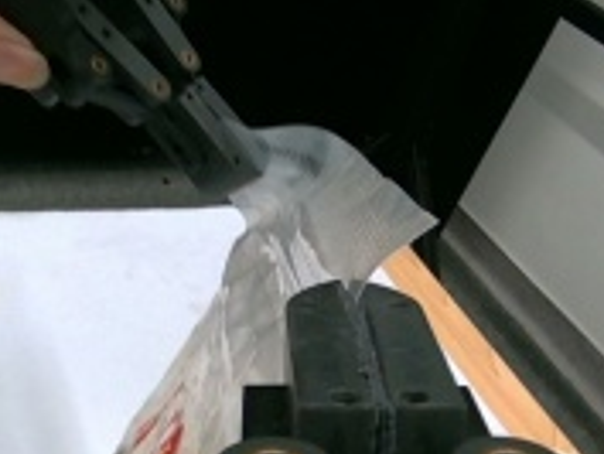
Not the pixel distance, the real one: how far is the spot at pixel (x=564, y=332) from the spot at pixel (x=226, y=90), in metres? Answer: 0.94 meters.
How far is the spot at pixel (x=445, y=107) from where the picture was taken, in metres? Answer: 1.59 meters.
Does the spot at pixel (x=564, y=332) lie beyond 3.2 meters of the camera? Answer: No.
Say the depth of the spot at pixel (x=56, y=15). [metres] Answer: 0.23 meters.
